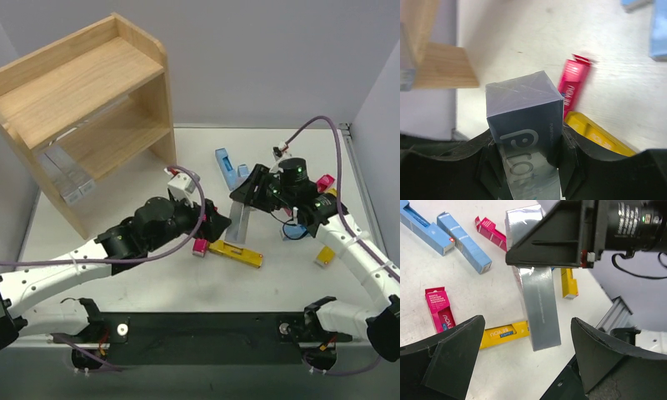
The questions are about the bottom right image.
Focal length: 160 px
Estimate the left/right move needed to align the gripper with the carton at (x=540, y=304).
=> 14 millimetres to the right
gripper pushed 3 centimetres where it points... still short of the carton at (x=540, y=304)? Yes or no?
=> yes
